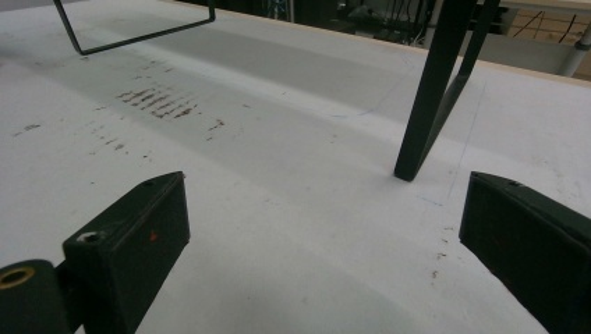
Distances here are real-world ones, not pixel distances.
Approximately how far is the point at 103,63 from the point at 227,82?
0.14 meters

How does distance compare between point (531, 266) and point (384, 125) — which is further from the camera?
point (384, 125)

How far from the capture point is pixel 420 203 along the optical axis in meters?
0.16

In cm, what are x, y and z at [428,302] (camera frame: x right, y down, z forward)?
(5.2, 5.3, 11.8)

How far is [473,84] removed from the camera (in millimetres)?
288

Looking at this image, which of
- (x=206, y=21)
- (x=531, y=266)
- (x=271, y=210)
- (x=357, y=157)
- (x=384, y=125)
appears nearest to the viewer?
(x=531, y=266)

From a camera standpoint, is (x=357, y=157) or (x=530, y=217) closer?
(x=530, y=217)

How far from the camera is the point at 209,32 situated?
1.333 ft

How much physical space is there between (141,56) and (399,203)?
0.31 meters

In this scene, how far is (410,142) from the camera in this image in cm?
15.9

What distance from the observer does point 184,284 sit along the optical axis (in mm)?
122

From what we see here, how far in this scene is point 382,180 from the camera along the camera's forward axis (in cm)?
17.5

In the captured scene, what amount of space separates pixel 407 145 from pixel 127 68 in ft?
0.91

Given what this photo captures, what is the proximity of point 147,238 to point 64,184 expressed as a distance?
137 mm

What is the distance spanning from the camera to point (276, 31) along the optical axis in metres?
0.42

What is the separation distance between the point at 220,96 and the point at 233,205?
13.0 centimetres

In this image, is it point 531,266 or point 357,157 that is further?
point 357,157

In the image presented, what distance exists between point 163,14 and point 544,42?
1.51 meters

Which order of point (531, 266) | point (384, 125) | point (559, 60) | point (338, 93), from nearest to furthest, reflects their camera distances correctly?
point (531, 266)
point (384, 125)
point (338, 93)
point (559, 60)

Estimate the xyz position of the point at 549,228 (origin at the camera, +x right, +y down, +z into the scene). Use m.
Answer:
(0.051, 0.012, 0.060)

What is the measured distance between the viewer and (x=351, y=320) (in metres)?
0.11

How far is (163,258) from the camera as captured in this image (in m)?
0.07

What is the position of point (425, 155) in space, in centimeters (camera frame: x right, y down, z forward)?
(8.4, -0.7, 19.4)
